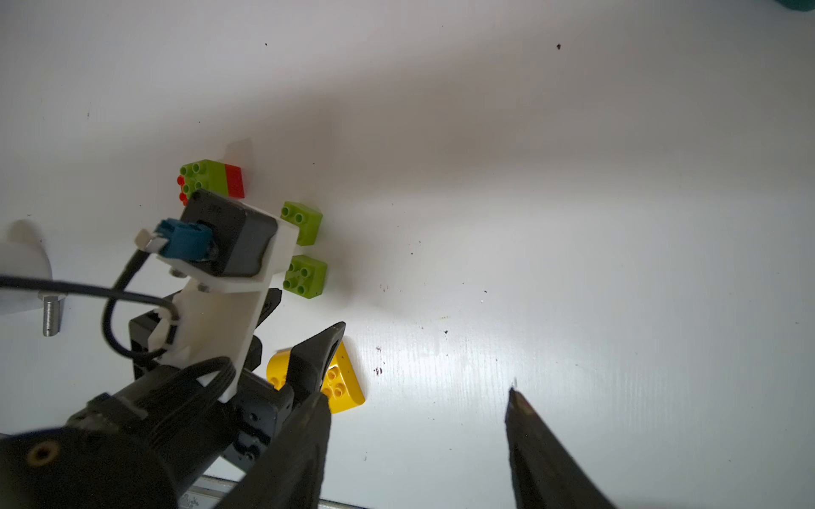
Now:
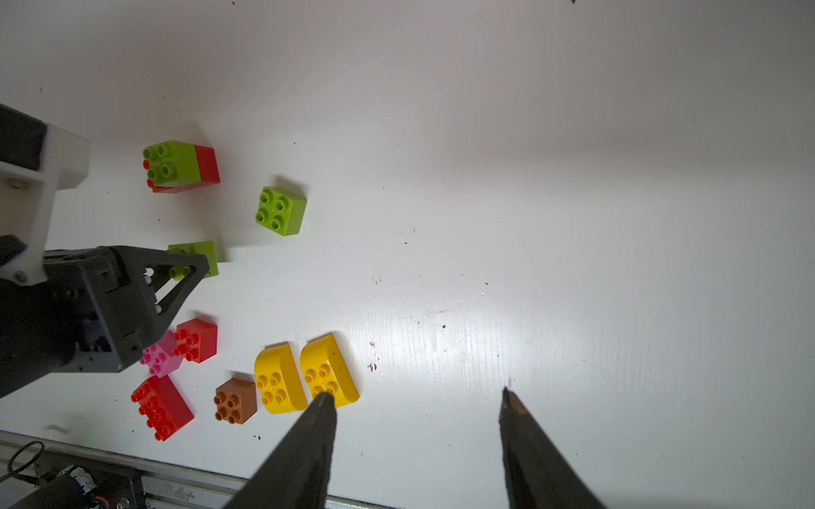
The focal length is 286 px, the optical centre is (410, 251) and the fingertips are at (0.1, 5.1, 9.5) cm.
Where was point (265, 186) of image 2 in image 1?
[286, 200]
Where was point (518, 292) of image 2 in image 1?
[515, 299]
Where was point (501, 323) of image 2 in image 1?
[499, 328]
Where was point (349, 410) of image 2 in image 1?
[355, 413]
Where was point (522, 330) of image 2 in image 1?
[519, 336]
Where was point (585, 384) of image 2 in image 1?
[579, 388]
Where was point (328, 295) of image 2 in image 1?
[339, 301]
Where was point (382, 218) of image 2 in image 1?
[391, 230]
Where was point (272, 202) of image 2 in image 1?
[292, 215]
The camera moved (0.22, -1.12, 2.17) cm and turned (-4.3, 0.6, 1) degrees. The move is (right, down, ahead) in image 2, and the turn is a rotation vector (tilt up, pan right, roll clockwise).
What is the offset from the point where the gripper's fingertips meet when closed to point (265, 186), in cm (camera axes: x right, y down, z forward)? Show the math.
Same point in image 1: (286, 200)
Lens distortion: small
Without the rotation = (286, 200) rotated by (4.3, -0.6, -1) degrees = (279, 179)
Shift in x = 279 - 265 = 14 px
Pixels from centre = 279 - 410 = -131 px
Depth = (focal length · move right - pixels from centre · move ahead) / shift = (286 · 0.22 - (-131) · 2.17) / 14 = (62.92 - (-284.27)) / 14 = 347.19 / 14 = 24.8 cm
Right of the camera ≈ -12.6 cm
Down from the camera ≈ -5.2 cm
From the fingertips = (right, down, depth) - fingertips = (-12.6, -5.2, 24.8) - (0.1, 5.1, 9.5) = (-12.7, -10.3, 15.3) cm
Would the fingertips close on that exact spot? no
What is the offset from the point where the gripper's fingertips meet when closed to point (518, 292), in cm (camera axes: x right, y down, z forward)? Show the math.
Same point in image 1: (515, 299)
Lens distortion: small
Without the rotation = (515, 299) rotated by (4.3, -0.6, -1) degrees = (511, 275)
Shift in y = 275 - 292 = -17 px
Pixels from centre = 275 - 251 = 24 px
Depth = (focal length · move down - pixels from centre · move ahead) / shift = (286 · (-1.12) - 24 · 2.17) / (-17) = (-320.32 - 52.08) / (-17) = -372.4 / (-17) = 21.9 cm
Right of the camera ≈ 8.3 cm
Down from the camera ≈ 2.9 cm
From the fingertips = (right, down, depth) - fingertips = (8.3, 2.9, 21.9) - (0.1, 5.1, 9.5) = (8.2, -2.2, 12.4) cm
Would the fingertips close on that exact spot? no
